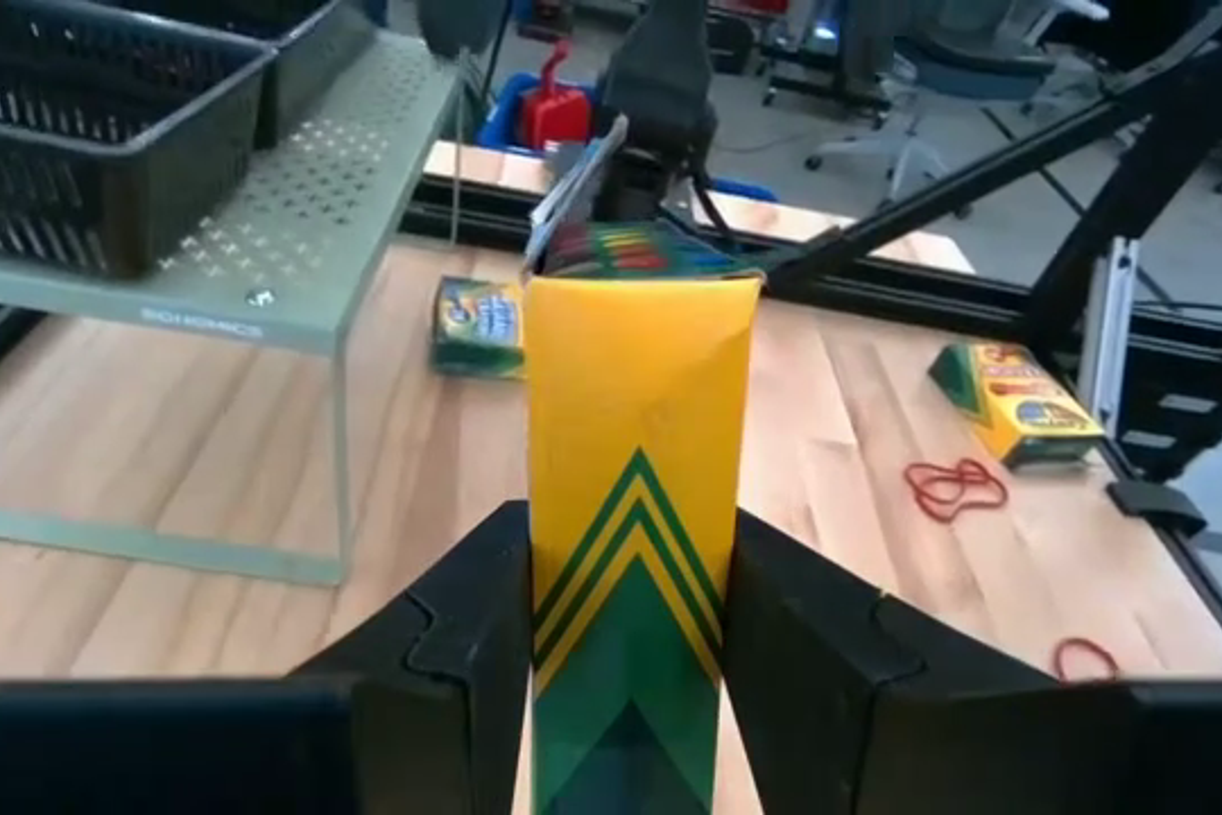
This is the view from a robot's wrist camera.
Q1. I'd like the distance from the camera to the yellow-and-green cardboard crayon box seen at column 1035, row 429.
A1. The camera is 492 mm from the yellow-and-green cardboard crayon box seen at column 1035, row 429.

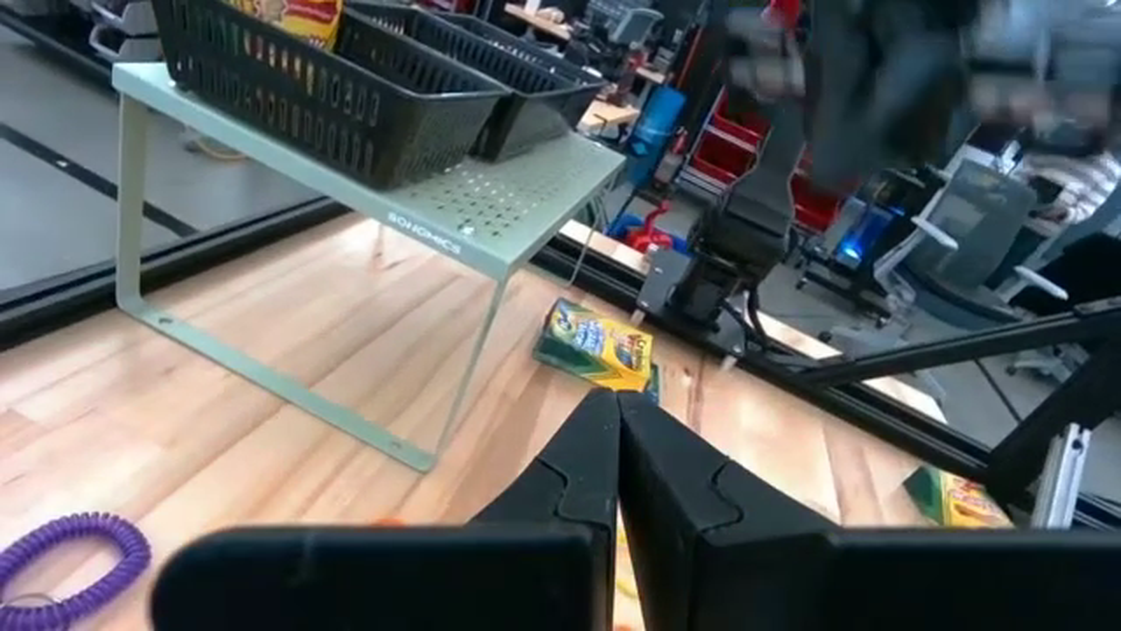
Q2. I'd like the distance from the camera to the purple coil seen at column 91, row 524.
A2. The camera is 246 mm from the purple coil seen at column 91, row 524.

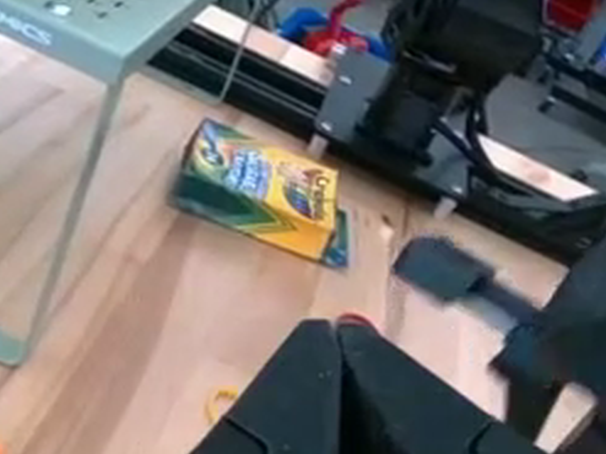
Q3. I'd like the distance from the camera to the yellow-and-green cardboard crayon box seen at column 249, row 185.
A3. The camera is 483 mm from the yellow-and-green cardboard crayon box seen at column 249, row 185.

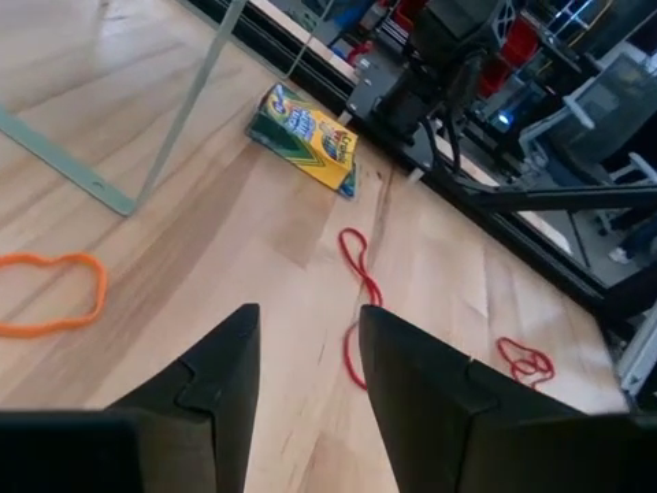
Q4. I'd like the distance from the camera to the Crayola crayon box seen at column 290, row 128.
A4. The camera is 392 mm from the Crayola crayon box seen at column 290, row 128.

